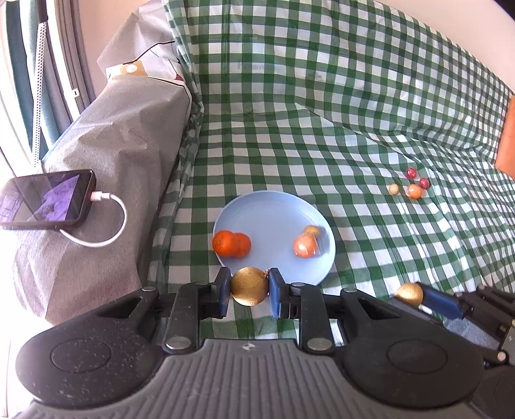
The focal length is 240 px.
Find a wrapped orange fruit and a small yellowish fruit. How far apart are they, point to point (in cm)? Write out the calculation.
Wrapped orange fruit: at (305, 245), depth: about 36.1 cm
Small yellowish fruit: at (312, 229), depth: about 39.1 cm
Gap across the image: about 2.8 cm
Depth gap = 39.1 - 36.1 = 3.0 cm
Total distance = sqrt(gap across the image^2 + depth gap^2) = sqrt(2.8^2 + 3.0^2) = 4.1 cm
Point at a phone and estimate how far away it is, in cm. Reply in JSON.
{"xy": [48, 200], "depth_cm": 19.5}
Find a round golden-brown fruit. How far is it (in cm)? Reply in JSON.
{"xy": [249, 286], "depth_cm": 13.3}
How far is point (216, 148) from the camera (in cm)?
53.9
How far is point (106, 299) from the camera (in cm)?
20.4
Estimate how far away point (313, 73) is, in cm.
57.2
